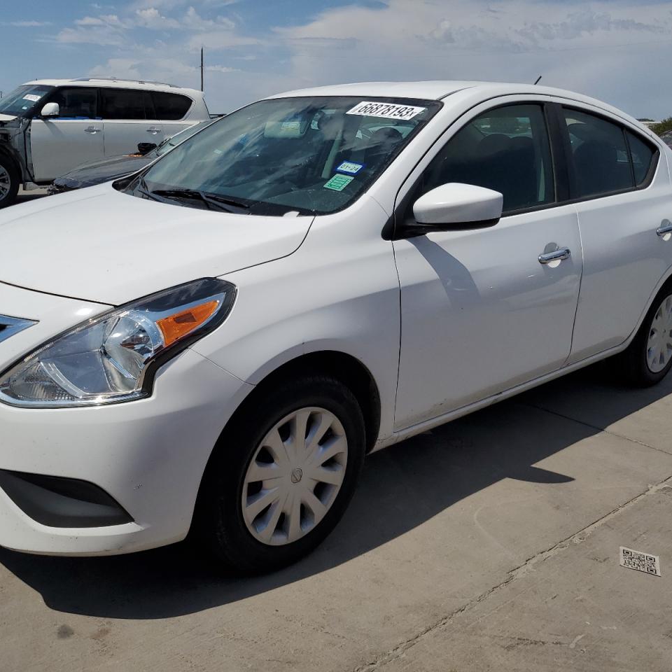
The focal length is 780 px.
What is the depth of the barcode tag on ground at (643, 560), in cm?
291.8
